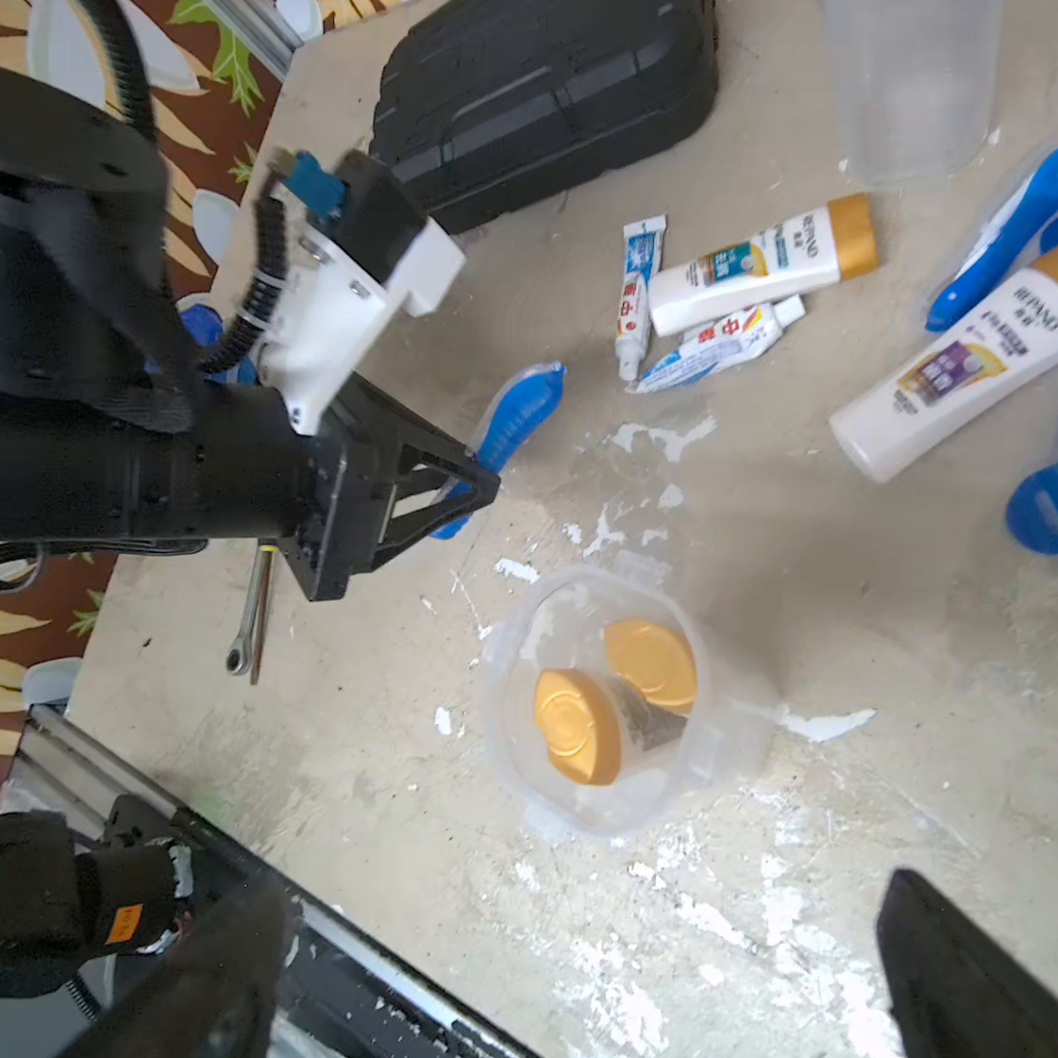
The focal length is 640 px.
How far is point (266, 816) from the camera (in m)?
0.454
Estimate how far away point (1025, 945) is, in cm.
24.5
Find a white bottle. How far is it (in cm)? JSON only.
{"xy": [1056, 303], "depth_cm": 26.9}
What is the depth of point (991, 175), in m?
0.318
